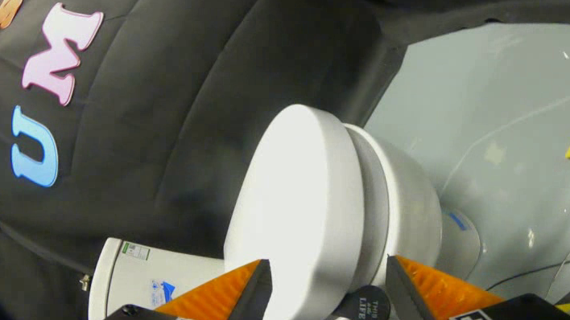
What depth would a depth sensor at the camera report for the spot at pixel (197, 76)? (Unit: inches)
about 29.1 in
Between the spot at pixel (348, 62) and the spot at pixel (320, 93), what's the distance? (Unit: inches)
about 6.3 in
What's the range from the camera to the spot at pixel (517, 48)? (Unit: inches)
about 13.6 in
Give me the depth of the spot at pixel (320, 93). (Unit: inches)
about 33.5 in
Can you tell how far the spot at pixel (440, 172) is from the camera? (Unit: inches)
about 19.0 in
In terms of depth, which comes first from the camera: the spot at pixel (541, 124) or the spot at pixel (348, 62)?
the spot at pixel (541, 124)
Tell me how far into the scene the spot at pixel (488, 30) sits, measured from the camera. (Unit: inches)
about 17.0 in
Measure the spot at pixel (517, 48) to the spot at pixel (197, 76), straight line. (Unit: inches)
about 33.5 in
